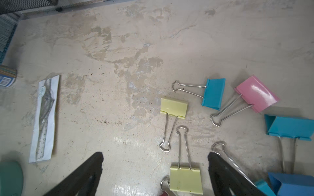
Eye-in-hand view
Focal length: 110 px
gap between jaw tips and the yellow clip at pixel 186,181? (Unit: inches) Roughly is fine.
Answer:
5 inches
